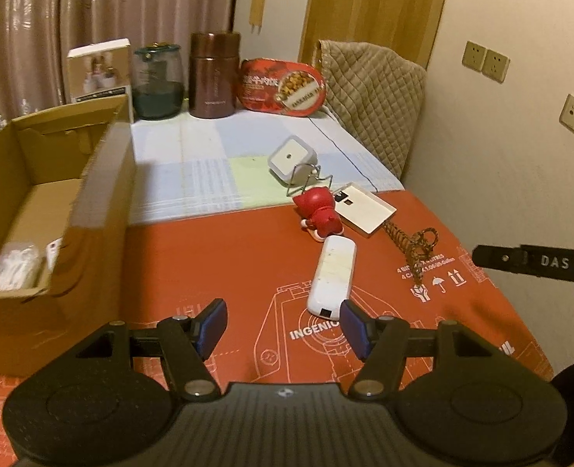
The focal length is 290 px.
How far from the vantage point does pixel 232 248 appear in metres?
0.327

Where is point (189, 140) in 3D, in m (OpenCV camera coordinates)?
(-0.180, -0.172, 0.499)

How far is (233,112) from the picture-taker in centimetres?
61.0

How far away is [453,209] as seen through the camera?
88.5cm

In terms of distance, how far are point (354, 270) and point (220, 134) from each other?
1.234 feet

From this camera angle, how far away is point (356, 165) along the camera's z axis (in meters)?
0.513

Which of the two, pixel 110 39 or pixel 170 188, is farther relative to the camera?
pixel 110 39

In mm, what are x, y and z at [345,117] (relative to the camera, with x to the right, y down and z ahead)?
(165, -327, 762)

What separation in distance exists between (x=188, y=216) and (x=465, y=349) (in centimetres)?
34.0

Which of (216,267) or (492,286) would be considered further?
(492,286)

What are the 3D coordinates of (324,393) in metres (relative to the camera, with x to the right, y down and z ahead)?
(0.008, 0.034, 0.055)

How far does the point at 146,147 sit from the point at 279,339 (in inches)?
16.39

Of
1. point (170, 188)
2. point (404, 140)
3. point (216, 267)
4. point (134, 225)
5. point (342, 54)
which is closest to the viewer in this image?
point (216, 267)

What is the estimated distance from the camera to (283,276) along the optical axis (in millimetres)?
308

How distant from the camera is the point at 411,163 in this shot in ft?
3.351

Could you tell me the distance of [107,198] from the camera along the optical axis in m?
0.238

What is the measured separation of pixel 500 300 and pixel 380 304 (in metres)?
0.200

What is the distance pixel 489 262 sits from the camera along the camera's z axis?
189 mm

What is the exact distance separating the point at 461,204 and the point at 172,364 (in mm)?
1007

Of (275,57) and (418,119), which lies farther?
(418,119)

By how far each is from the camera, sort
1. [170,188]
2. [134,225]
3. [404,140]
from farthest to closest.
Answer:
[404,140] > [170,188] > [134,225]

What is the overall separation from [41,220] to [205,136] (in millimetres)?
335

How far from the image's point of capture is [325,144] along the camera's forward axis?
55.9 cm
